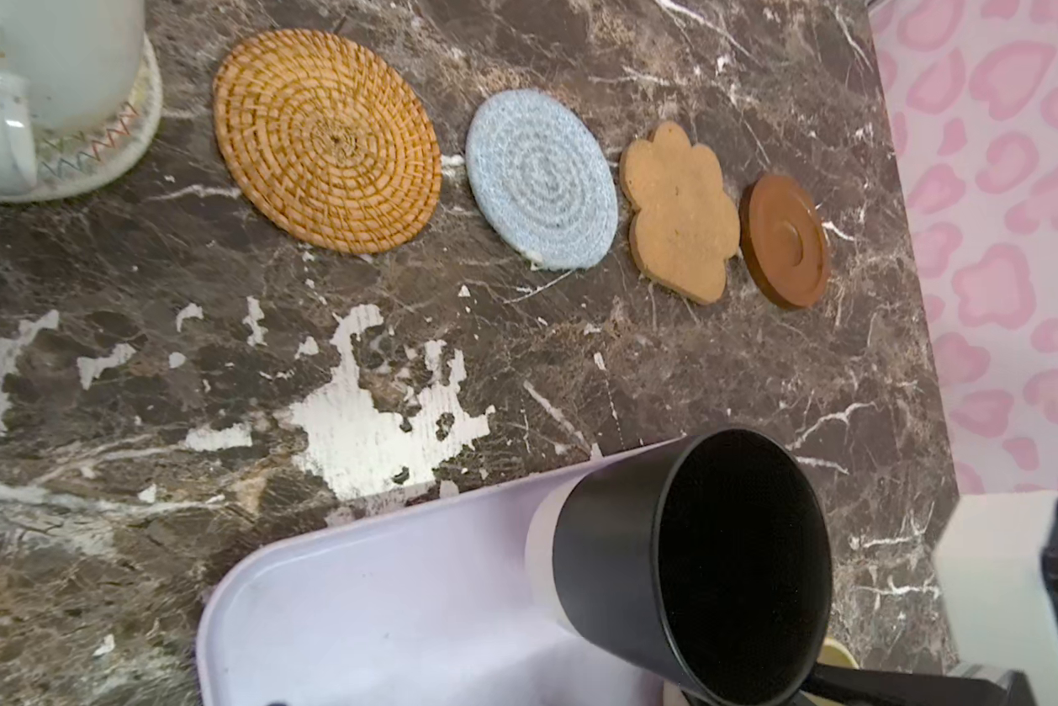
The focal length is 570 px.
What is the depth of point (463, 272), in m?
0.313
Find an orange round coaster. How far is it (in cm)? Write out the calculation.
Location: (327, 140)
Edges: (217, 141), (436, 141)
Size in pixels = 436 - 217 = 219 px
True size ~ 10.4 cm
Depth = focal length * true size / size in pixels = 570 * 10.4 / 219 = 27.1 cm
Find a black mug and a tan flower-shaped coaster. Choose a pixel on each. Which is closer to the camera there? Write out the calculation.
Black mug: at (615, 556), depth ~ 19.2 cm
Tan flower-shaped coaster: at (680, 211), depth ~ 41.0 cm
Compare the depths: 19.2 < 41.0
Closer: black mug
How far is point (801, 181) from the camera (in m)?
0.520
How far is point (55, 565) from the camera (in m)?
0.203
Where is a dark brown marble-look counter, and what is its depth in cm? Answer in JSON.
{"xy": [37, 451], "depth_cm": 20.5}
